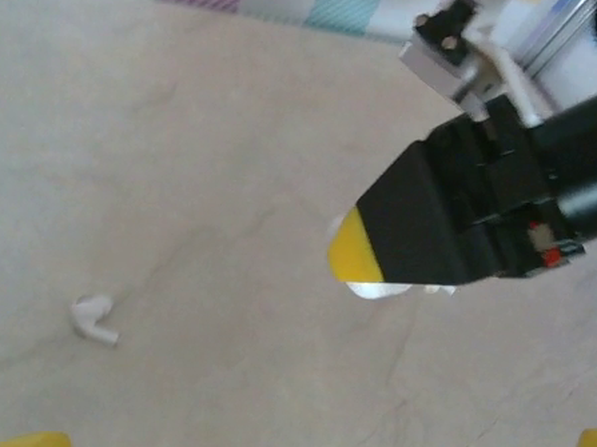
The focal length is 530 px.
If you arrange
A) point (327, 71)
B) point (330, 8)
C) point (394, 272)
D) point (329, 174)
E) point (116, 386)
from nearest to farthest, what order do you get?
point (394, 272) < point (116, 386) < point (329, 174) < point (327, 71) < point (330, 8)

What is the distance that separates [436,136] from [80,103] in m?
0.293

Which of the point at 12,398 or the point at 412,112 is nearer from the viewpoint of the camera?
the point at 12,398

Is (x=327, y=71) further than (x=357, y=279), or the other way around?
(x=327, y=71)

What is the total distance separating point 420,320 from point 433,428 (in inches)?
3.40

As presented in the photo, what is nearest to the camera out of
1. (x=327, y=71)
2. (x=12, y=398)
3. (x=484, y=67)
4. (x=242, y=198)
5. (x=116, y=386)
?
(x=484, y=67)

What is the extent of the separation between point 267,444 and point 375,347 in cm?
11.3

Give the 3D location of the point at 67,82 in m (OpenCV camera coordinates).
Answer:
(-0.174, -0.106, 0.409)

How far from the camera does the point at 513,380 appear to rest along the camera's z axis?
410 millimetres

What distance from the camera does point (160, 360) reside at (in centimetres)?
30.5

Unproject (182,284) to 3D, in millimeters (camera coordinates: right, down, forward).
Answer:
(-75, 40, 342)

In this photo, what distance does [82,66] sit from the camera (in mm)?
425

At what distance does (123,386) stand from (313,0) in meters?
0.485

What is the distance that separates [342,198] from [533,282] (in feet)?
0.695

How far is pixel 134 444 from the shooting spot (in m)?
0.272

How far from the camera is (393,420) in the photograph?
1.125ft

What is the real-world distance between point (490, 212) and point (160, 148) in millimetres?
278

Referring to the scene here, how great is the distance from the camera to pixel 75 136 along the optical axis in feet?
1.249

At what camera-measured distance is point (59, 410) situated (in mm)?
268

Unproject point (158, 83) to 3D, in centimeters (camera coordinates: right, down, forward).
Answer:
(-11.6, -11.6, 45.0)

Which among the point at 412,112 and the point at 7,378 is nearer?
the point at 7,378

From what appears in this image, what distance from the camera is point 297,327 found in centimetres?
35.8

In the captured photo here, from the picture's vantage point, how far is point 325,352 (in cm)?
35.5
